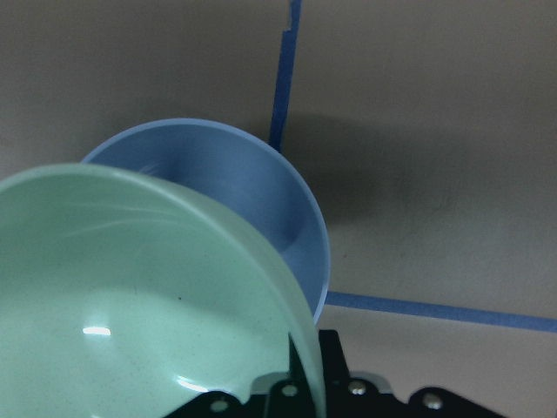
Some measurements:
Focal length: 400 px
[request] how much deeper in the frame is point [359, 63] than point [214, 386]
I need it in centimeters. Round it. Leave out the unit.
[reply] 8
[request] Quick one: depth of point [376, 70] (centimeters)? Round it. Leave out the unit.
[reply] 27
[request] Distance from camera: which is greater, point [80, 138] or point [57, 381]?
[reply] point [80, 138]
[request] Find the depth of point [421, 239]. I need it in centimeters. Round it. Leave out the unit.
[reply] 28
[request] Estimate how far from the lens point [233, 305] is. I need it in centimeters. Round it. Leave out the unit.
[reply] 18
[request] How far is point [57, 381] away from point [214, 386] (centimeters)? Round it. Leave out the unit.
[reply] 7
